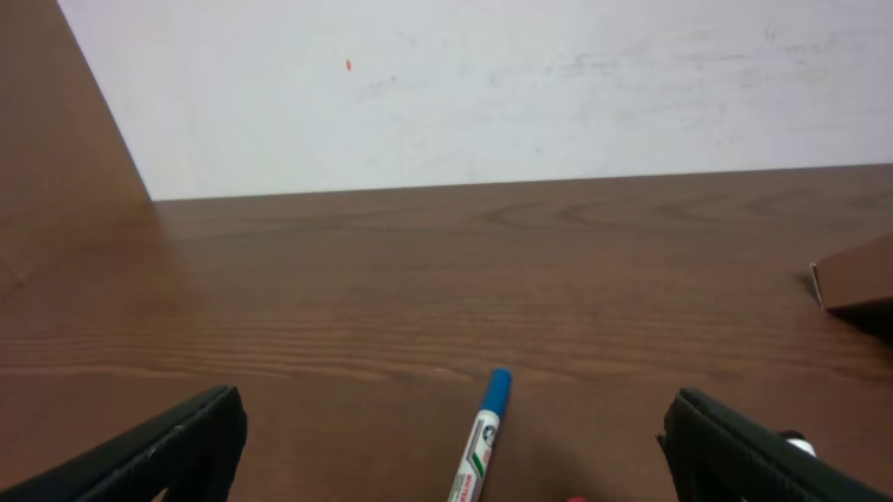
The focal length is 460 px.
what correction lines the end effector up with the blue marker seen at [479, 448]? horizontal and vertical
Adjust 1 inch right and 6 inches down.
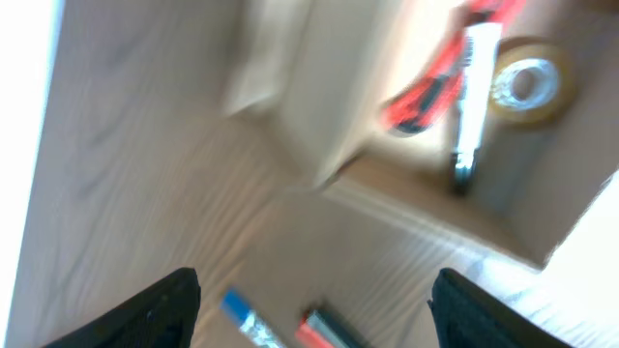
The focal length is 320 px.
what correction lines the end effector up with the blue marker seen at [250, 323]? horizontal and vertical
Adjust 3 inches left and 10 inches down.
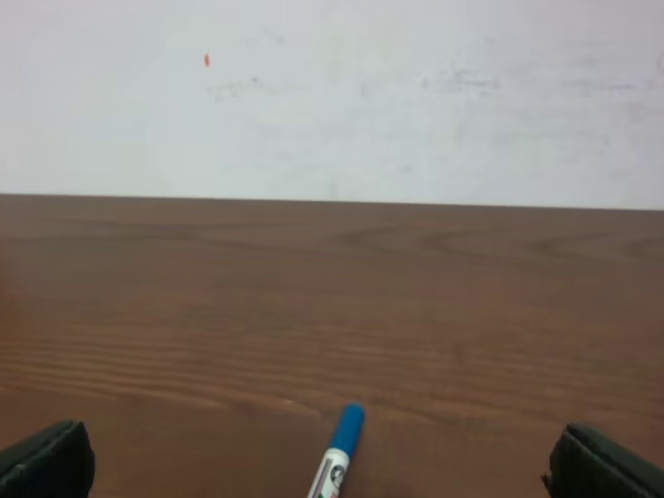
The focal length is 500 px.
what correction lines the end effector up with the blue marker seen at [323, 494]? horizontal and vertical
Adjust 0 inches right and 6 inches down.
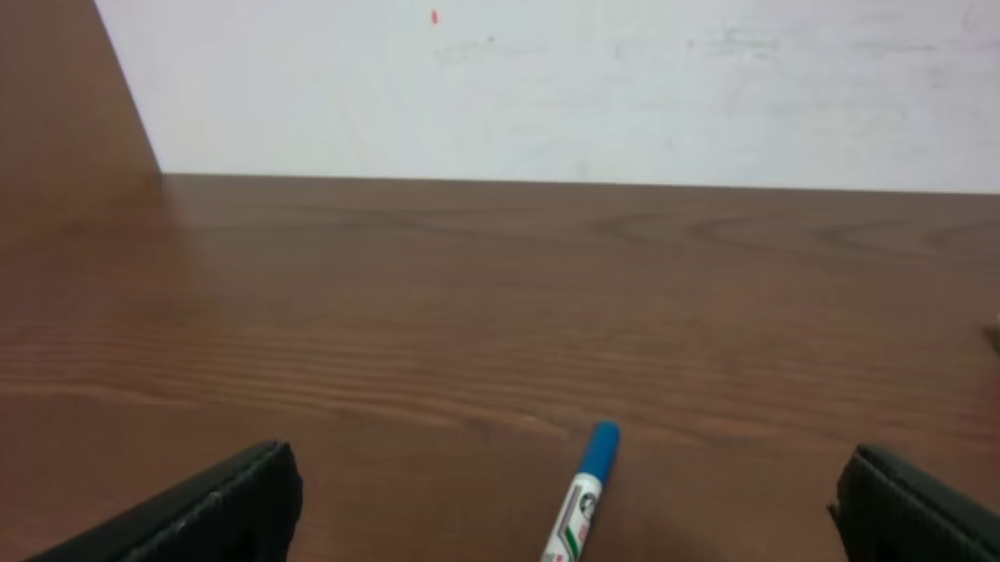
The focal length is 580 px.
what correction lines the end effector up with the blue marker seen at [571, 527]? horizontal and vertical
Adjust 0 inches right and 6 inches down.
